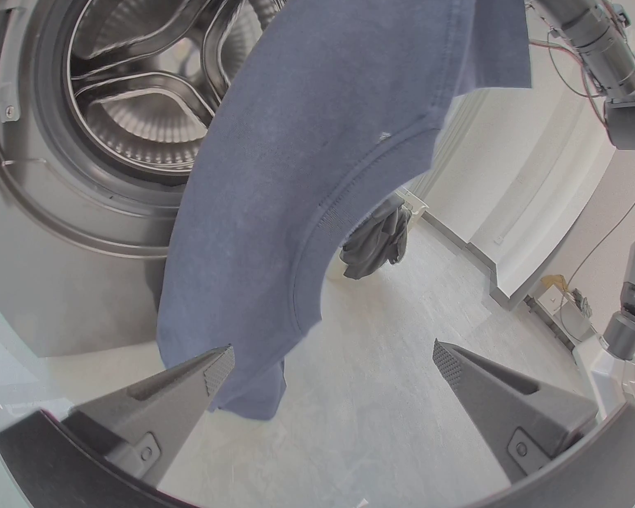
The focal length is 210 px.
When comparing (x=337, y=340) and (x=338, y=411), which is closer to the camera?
(x=338, y=411)

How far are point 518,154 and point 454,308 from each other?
177.0 centimetres

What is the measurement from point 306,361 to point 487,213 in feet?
7.383

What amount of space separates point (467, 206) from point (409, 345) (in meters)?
1.918

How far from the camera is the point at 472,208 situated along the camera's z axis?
1.840 meters

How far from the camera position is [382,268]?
96.1 centimetres

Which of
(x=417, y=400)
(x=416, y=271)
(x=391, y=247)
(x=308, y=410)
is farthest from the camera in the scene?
(x=416, y=271)

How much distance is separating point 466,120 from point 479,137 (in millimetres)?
261

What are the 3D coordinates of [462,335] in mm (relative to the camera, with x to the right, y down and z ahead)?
(653, 379, 815)

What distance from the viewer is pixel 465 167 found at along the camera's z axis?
1.779 metres

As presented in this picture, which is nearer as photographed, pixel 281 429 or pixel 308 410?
pixel 281 429

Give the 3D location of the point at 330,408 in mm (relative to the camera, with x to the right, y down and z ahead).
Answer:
(24, 332, 403)

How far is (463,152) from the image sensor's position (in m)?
1.742

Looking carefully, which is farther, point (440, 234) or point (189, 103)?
point (440, 234)

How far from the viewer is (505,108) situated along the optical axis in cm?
132.4

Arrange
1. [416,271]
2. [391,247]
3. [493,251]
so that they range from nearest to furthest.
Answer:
[391,247]
[416,271]
[493,251]

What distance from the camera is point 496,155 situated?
154.0cm

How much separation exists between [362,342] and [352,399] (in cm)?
17.6

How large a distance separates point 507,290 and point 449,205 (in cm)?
107.0

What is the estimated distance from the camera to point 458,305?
1009mm

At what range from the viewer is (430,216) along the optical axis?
217.2 cm

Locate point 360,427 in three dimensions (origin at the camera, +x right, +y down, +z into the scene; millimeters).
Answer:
(87, 379, 385)

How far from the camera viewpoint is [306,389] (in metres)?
0.420
